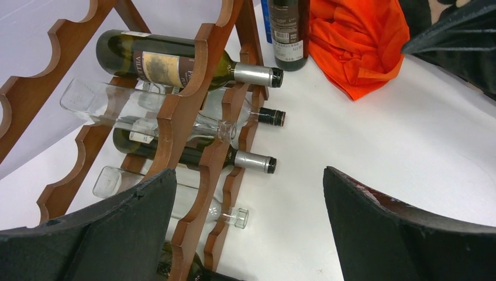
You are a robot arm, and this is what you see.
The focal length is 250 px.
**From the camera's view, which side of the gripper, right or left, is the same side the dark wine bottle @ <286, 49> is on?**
Right.

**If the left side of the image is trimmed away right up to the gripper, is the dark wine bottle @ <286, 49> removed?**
No.

